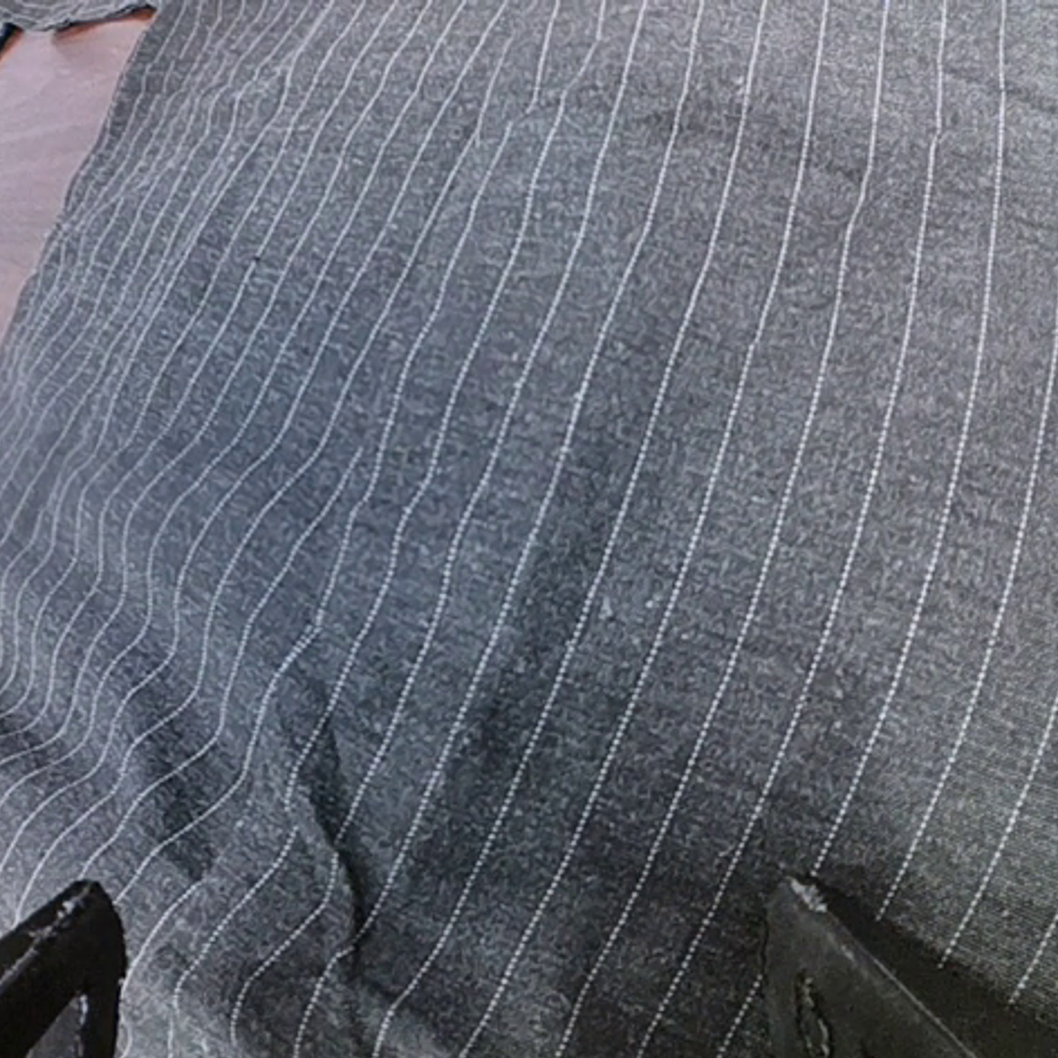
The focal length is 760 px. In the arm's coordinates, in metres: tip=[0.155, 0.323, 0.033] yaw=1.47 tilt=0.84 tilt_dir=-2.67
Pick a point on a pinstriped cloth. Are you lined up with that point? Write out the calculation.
Pinstriped cloth: pixel (530, 498)
Where the gripper would land if lowered vertically: (490, 920)
Gap right in the image ≈ 0.008 m
Gap up in the image ≈ 0.064 m
Image right, in the arm's axes = (cos(yaw), sin(yaw)) = (cos(1.47), sin(1.47)) = (0.101, 0.995)
Image up, in the arm's axes = (-sin(yaw), cos(yaw)) = (-0.995, 0.101)
Move = gap right * image right + gap up * image up = 0.008 * (0.101, 0.995) + 0.064 * (-0.995, 0.101) = (-0.063, 0.014) m
Target = tip + move = (0.155, 0.323) + (-0.063, 0.014) = (0.092, 0.337) m
Distance to move = sqrt((-0.063)^2 + 0.014^2) = 0.065 m
Lined up (within 0.02 m)? 0.065 >= 0.02, so no
